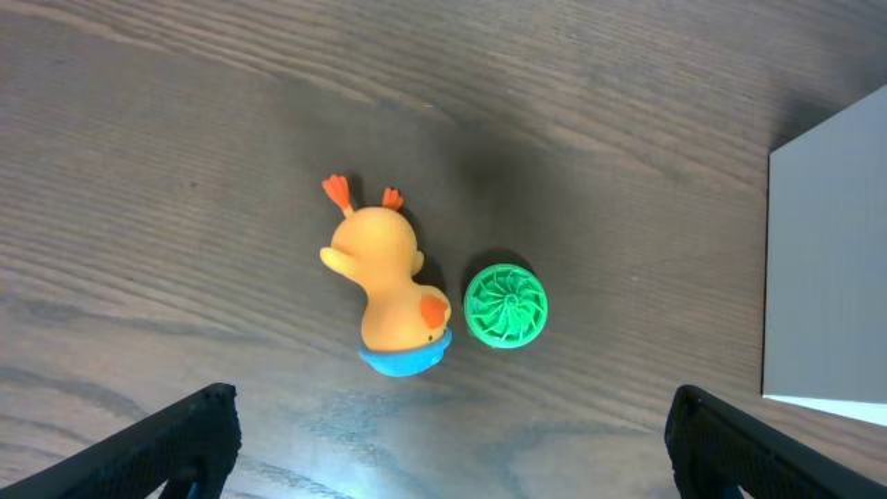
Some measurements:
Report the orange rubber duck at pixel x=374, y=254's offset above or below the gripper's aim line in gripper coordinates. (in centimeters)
down 4.3

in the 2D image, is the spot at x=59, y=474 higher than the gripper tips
no

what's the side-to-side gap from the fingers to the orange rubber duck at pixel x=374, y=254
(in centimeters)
left 4.1

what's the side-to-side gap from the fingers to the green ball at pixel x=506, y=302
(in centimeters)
right 3.6

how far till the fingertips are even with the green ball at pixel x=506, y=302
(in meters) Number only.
0.159

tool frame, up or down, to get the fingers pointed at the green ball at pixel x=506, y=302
down

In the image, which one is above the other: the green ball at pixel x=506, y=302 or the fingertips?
the green ball at pixel x=506, y=302

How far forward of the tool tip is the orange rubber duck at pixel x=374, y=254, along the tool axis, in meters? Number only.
0.159

